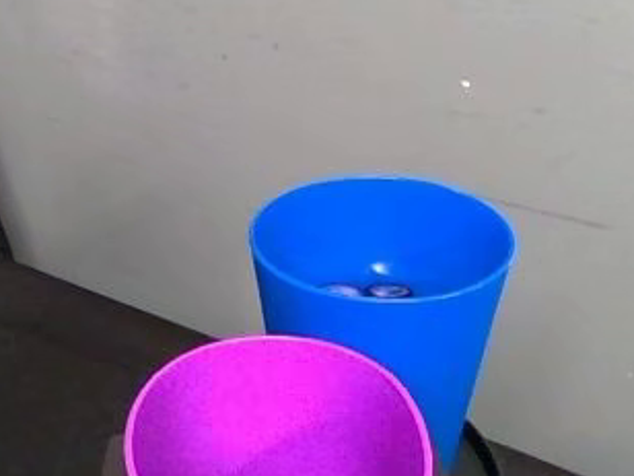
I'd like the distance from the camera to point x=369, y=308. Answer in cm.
19.9 centimeters

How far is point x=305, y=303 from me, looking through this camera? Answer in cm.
20.6 centimeters

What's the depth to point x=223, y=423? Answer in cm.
14.7 centimeters

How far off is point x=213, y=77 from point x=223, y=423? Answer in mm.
588 millimeters

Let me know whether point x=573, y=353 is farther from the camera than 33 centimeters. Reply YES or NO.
YES

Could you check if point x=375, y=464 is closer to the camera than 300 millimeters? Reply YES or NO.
YES

